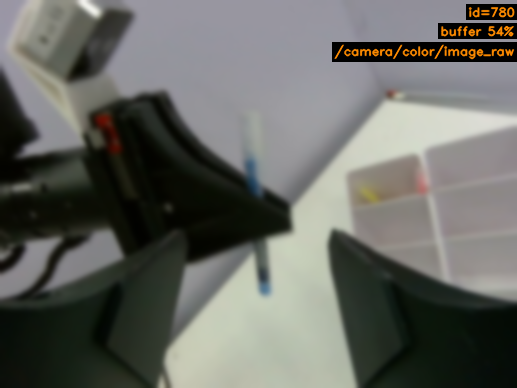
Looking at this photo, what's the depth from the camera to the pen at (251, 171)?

Measured from the camera, the pen at (251, 171) is 19.8 centimetres away.

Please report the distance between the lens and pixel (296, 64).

From the lens, pixel (296, 64) is about 58.6 centimetres away.

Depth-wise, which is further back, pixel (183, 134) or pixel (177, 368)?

From the camera's viewpoint, the farther of pixel (183, 134) and pixel (177, 368) is pixel (177, 368).

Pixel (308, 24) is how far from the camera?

The z-distance from the camera to pixel (308, 24) is 56.9 centimetres.

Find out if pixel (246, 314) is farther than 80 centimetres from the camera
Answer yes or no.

No.

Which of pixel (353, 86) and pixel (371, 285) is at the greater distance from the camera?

Measured from the camera, the farther of pixel (353, 86) and pixel (371, 285) is pixel (353, 86).

